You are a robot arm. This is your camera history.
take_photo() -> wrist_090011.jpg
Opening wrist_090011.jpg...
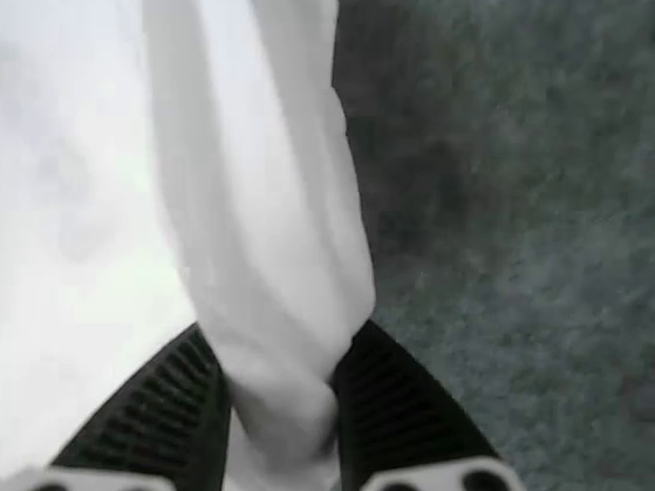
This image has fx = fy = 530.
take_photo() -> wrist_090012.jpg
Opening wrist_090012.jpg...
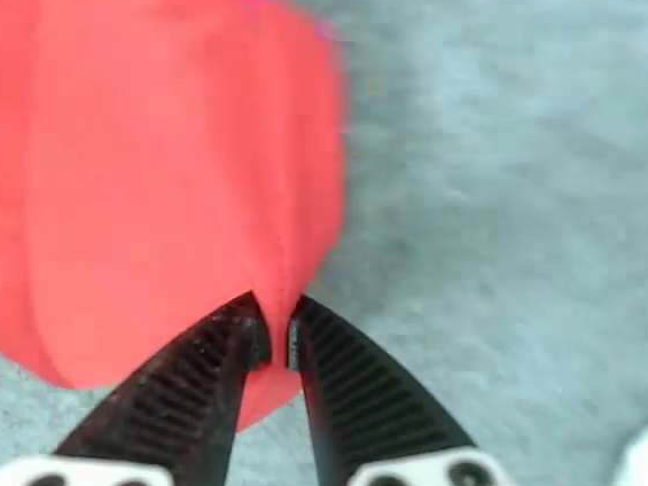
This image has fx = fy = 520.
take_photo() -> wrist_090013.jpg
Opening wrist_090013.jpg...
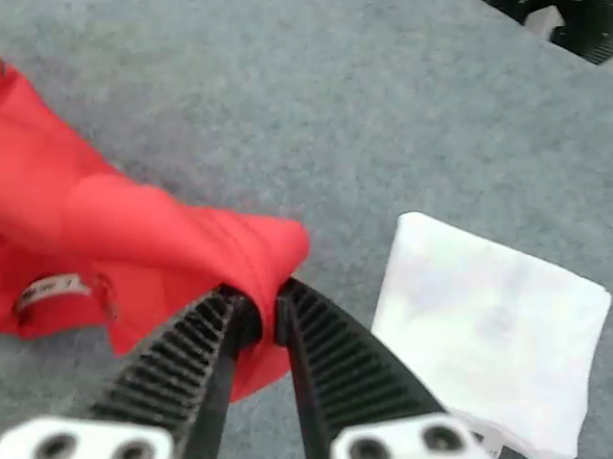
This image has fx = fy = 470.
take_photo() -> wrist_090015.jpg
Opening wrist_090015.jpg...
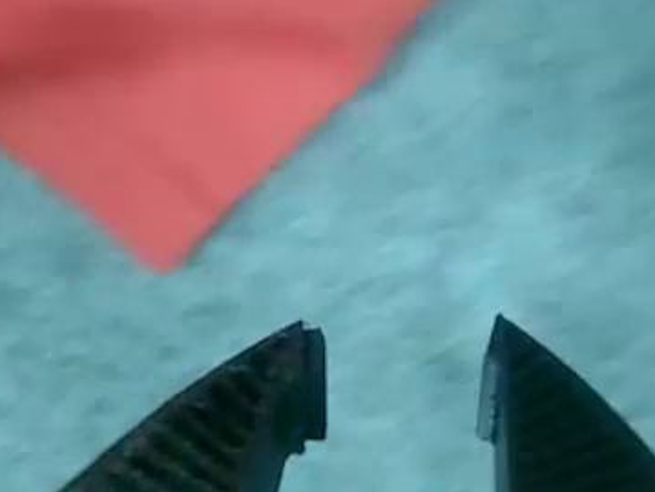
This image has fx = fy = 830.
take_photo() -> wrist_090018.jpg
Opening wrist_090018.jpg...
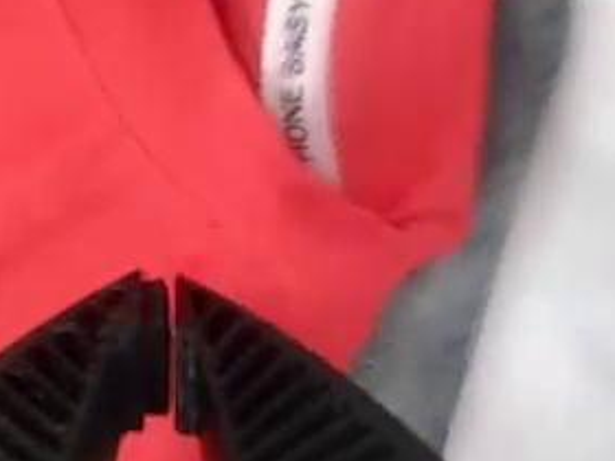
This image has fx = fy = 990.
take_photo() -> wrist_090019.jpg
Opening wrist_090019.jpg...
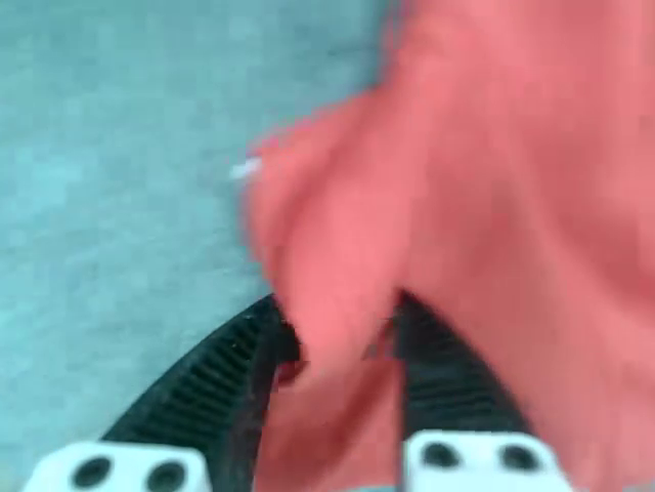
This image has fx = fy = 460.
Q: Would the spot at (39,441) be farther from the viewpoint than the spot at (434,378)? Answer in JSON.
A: {"value": true}
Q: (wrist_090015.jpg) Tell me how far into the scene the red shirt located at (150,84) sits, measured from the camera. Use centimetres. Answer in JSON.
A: {"value_cm": 15.2}
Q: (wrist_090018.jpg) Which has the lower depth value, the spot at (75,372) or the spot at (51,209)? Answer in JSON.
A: {"value": "spot at (75,372)"}
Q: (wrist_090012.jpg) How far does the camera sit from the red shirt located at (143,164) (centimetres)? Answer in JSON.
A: {"value_cm": 13.5}
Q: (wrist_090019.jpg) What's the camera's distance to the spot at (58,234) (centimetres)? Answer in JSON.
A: {"value_cm": 10.0}
